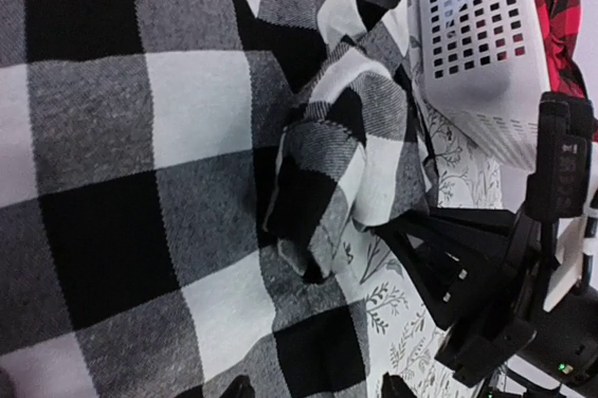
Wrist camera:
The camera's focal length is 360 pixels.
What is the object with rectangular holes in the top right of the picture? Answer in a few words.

A plastic basket

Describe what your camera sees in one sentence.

A black robotic gripper is at a bunched-up part of a black, grey and white checked cloth lying over a white surface with a leafy plant print, with a white plastic basket near the top right.

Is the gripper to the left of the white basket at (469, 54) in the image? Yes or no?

yes

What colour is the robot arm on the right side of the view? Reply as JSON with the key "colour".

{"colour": "black"}

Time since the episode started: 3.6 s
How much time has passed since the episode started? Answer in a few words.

3.6 seconds

